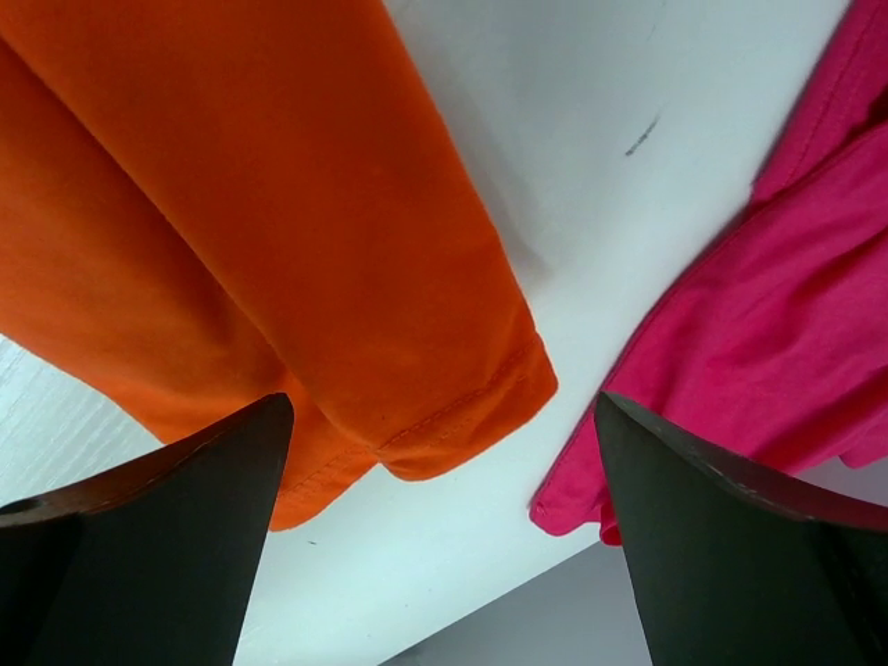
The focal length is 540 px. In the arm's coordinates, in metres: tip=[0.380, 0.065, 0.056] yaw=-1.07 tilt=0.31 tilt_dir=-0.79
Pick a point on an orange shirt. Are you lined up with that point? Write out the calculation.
Orange shirt: at (242, 211)
Spot straight below the gripper: (436, 393)
Offset right in the picture: about -0.038 m
Offset up in the picture: about 0.053 m
Picture right, in the arm's axes = (cos(yaw), sin(yaw)) = (cos(-1.07), sin(-1.07)) = (0.480, -0.877)
Picture up, in the arm's axes = (-sin(yaw), cos(yaw)) = (0.877, 0.480)
Move = offset right * picture right + offset up * picture up = -0.038 * (0.480, -0.877) + 0.053 * (0.877, 0.480) = (0.028, 0.059) m
Goal = tip + move = (0.380, 0.065) + (0.028, 0.059) = (0.408, 0.124) m
Length of the move = sqrt(0.028^2 + 0.059^2) = 0.065 m
Lined up (within 0.02 m)? 0.065 >= 0.02, so no
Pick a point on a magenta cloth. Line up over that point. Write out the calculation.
Magenta cloth: at (759, 353)
Spot straight below the gripper: (436, 393)
Offset right in the picture: about 0.150 m
Offset up in the picture: about -0.051 m, ignoring height (the point only appears above the landing spot because of the viewpoint)
Picture right, in the arm's axes = (cos(yaw), sin(yaw)) = (cos(-1.07), sin(-1.07)) = (0.480, -0.877)
Picture up, in the arm's axes = (-sin(yaw), cos(yaw)) = (0.877, 0.480)
Move = offset right * picture right + offset up * picture up = 0.150 * (0.480, -0.877) + (-0.051) * (0.877, 0.480) = (0.027, -0.156) m
Goal = tip + move = (0.380, 0.065) + (0.027, -0.156) = (0.407, -0.091) m
Length of the move = sqrt(0.027^2 + (-0.156)^2) = 0.158 m
Lined up already (within 0.02 m)? 0.158 >= 0.02, so no
